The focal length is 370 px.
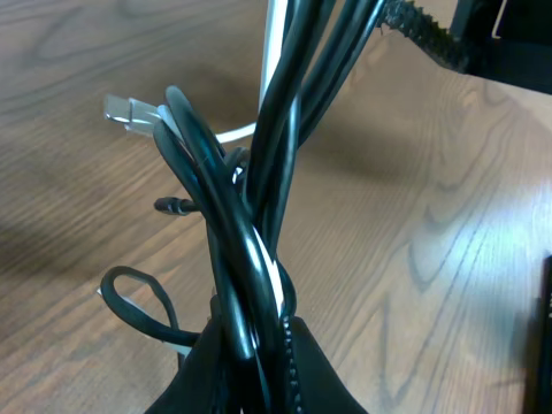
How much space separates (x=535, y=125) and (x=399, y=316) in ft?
2.025

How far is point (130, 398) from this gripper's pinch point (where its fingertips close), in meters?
0.217

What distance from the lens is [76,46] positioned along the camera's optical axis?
1.256 ft

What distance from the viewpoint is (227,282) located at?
7.7cm

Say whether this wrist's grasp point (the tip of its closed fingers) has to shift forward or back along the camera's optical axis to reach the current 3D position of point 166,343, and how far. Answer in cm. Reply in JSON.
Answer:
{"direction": "forward", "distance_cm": 19.1}

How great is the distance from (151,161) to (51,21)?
0.648 feet

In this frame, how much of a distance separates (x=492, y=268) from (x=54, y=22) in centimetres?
60.3

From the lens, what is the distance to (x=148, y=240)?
1.047 ft

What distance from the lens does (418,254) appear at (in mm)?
454

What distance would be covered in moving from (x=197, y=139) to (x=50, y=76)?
14.19 inches

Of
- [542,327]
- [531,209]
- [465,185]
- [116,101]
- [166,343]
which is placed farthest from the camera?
[531,209]

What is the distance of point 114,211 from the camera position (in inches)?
12.54

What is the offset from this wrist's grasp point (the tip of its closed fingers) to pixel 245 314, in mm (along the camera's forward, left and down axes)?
(-16, 1, -11)

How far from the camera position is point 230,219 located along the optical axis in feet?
0.253

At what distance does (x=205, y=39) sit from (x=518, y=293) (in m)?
0.525

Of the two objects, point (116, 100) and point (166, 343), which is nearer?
point (166, 343)

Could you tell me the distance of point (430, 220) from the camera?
0.494 metres

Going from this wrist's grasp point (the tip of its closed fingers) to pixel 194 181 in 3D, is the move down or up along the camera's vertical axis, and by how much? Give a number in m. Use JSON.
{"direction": "up", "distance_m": 0.039}

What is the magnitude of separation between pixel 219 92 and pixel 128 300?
265 mm

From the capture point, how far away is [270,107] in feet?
0.244

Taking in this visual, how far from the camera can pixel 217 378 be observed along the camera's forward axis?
0.066 meters

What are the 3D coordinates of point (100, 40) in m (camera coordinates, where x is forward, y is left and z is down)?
(0.401, 0.194, -0.184)

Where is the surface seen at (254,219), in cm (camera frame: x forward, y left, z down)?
(8.5, 0.5, 0.3)

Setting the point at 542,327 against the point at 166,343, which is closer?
the point at 166,343

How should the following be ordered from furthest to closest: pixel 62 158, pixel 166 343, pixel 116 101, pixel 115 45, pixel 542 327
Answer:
pixel 542 327, pixel 115 45, pixel 116 101, pixel 62 158, pixel 166 343

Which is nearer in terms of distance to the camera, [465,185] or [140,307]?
[140,307]

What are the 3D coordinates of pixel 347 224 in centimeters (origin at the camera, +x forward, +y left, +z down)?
(42.8, -8.1, 2.0)
